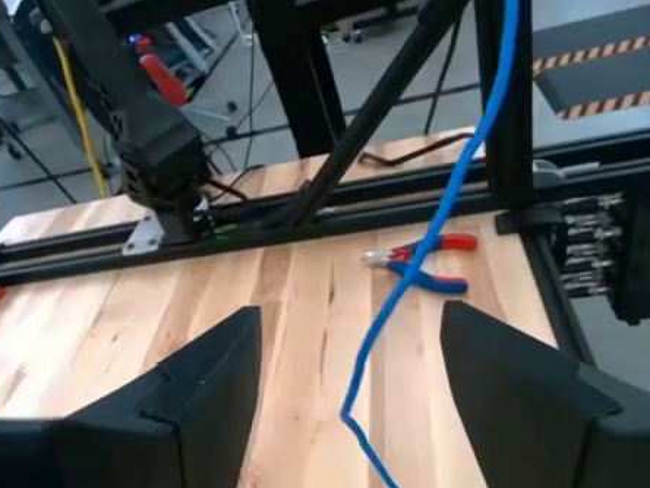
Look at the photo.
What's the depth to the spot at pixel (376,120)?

42.5 centimetres

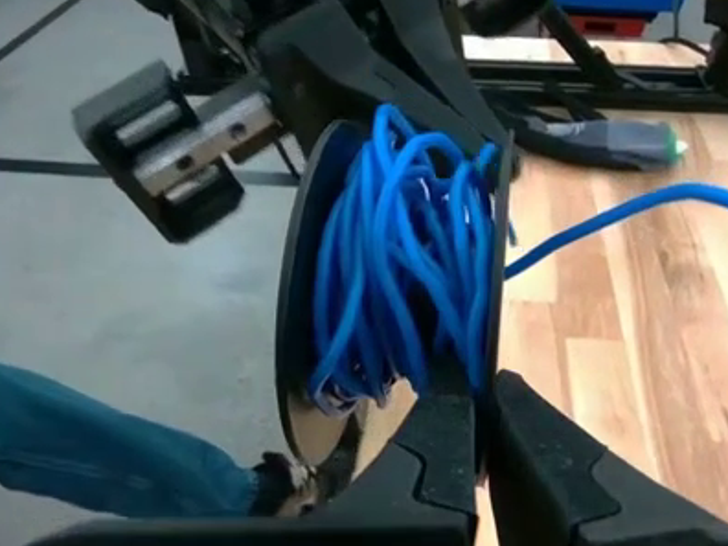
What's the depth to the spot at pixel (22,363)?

148.9 centimetres

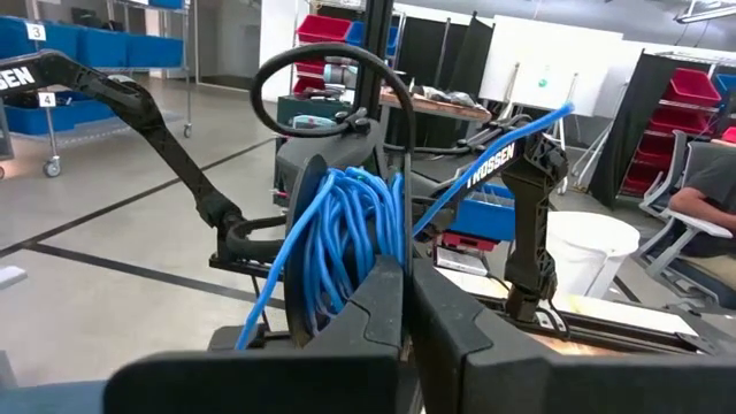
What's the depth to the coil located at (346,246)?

11.9 centimetres

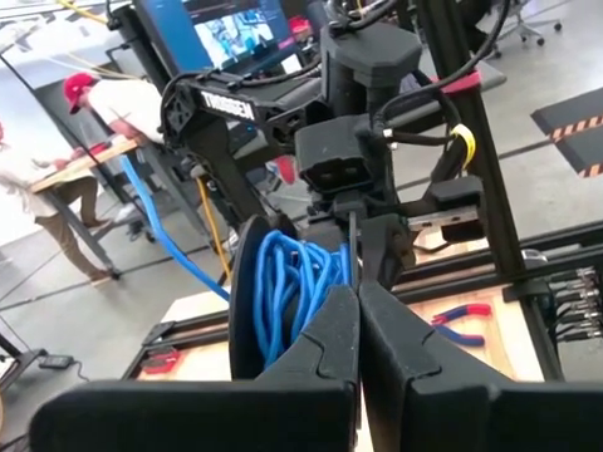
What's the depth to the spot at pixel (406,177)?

256.8 centimetres

